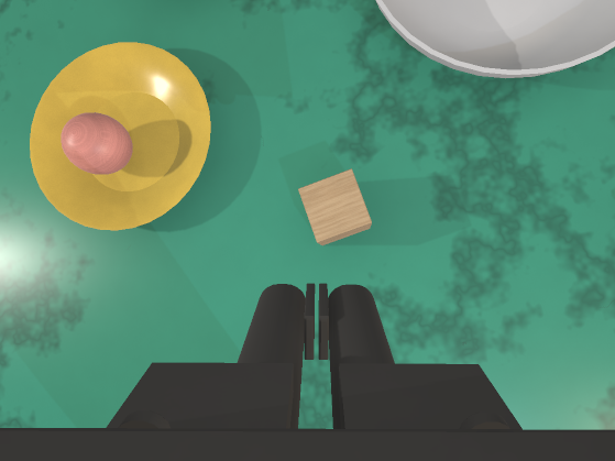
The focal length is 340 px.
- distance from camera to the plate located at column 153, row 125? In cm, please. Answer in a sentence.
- I'd estimate 27.1 cm.
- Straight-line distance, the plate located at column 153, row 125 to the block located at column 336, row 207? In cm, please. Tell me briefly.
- Roughly 16.3 cm in a straight line.
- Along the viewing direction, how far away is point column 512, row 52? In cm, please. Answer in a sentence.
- Point column 512, row 52 sits about 23.2 cm away.
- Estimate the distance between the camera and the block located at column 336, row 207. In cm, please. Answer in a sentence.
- The camera is 21.1 cm from the block located at column 336, row 207.
